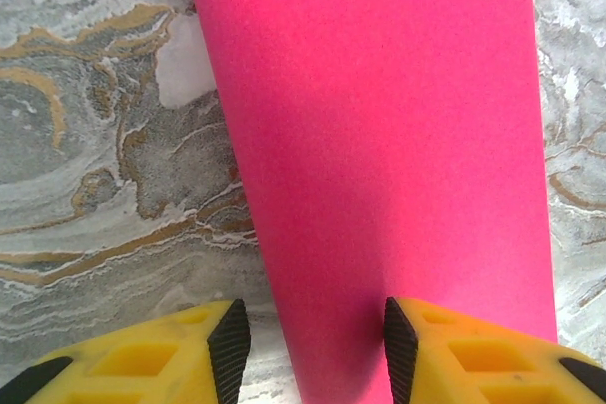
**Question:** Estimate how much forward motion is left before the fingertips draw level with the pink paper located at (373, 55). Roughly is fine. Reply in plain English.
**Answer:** To be level with the pink paper located at (373, 55), the gripper must still advance 2cm.

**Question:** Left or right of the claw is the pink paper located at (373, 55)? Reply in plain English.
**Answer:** From the hand's current position, the pink paper located at (373, 55) is to the right.

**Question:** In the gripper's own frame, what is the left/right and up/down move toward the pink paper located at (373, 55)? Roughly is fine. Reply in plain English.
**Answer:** The alignment correction needed for the pink paper located at (373, 55) in the gripper's own frame is 1cm to the right and 6cm up.

